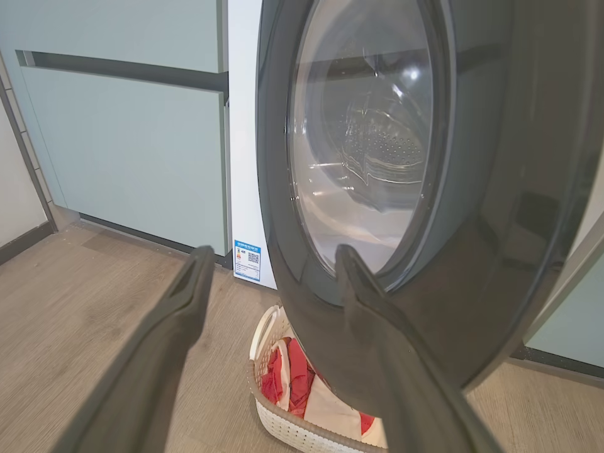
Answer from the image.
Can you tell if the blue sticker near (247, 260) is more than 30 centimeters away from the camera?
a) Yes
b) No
a
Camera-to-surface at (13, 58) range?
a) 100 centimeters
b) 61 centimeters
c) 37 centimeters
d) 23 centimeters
b
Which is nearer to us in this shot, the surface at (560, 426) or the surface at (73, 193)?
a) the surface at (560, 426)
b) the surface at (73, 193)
a
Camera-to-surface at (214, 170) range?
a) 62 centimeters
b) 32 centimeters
a
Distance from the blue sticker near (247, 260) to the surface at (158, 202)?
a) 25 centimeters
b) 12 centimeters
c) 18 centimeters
a
